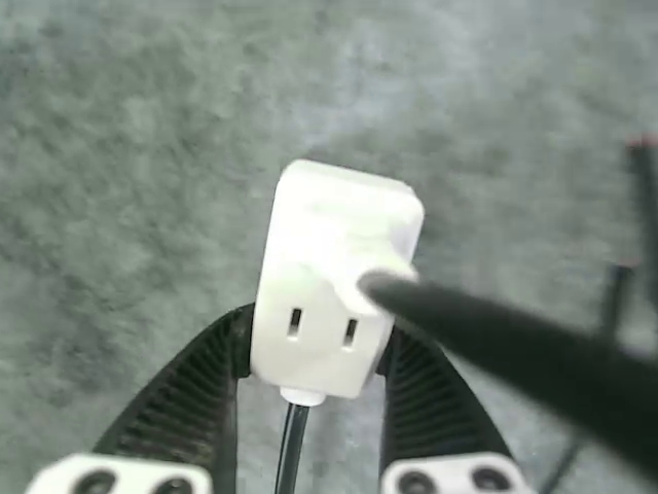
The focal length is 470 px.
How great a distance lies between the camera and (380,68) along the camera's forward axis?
0.12 meters

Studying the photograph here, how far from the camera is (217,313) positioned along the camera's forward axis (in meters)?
0.14

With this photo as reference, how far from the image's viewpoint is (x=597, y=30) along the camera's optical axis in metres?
0.11

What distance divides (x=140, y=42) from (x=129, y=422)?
0.09m

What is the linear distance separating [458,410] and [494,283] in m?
0.05

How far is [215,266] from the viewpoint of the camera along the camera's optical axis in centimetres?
13.7

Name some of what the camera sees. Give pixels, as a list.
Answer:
- black cable (494,336)
- white outlet socket (339,257)

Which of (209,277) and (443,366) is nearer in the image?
(443,366)

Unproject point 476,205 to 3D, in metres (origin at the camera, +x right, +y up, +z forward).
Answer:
(0.042, 0.011, 0.130)

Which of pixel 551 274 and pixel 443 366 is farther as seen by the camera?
pixel 551 274

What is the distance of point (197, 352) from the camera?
0.10m

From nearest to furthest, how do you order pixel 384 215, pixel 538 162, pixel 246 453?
pixel 384 215
pixel 538 162
pixel 246 453

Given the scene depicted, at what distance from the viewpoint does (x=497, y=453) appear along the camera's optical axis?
0.08 meters

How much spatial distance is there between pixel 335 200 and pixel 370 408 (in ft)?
0.28

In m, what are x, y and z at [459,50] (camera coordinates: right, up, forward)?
(0.034, 0.049, 0.120)

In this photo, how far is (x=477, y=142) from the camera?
12.6 cm

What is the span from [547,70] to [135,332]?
13.4 centimetres

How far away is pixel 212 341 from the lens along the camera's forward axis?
110mm
